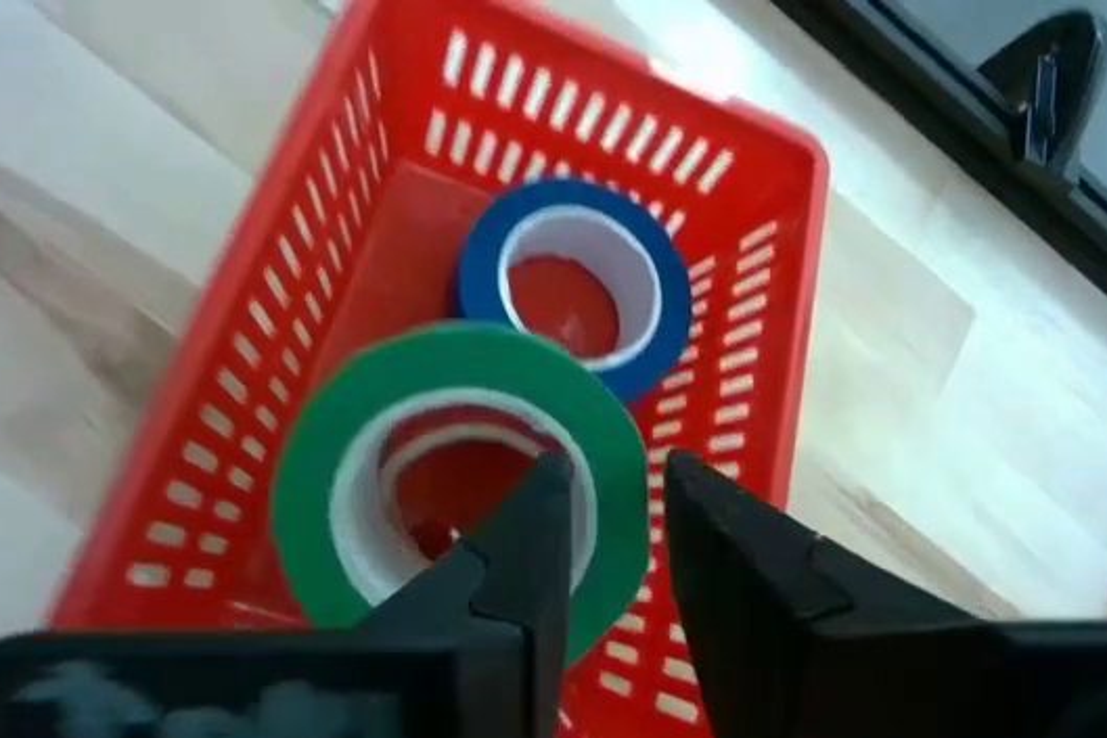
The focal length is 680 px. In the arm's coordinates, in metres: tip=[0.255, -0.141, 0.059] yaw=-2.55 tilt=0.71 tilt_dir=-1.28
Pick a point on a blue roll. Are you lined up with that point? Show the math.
Blue roll: at (572, 220)
Where the gripper would land if lowered straight down: (629, 494)
Gap right in the image ≈ 0.001 m
Gap up in the image ≈ 0.075 m
Image right, in the arm's axes = (cos(yaw), sin(yaw)) = (cos(-2.55), sin(-2.55)) = (-0.830, -0.558)
Image up, in the arm's axes = (-sin(yaw), cos(yaw)) = (0.558, -0.830)
Move = gap right · image right + gap up · image up = 0.001 · (-0.830, -0.558) + 0.075 · (0.558, -0.830) = (0.041, -0.063) m
Target = tip + move = (0.255, -0.141) + (0.041, -0.063) = (0.296, -0.204) m
Length of the move = √(0.041² + (-0.063)²) = 0.075 m
Lined up (within 0.02 m)? 0.075 ≥ 0.02, so no
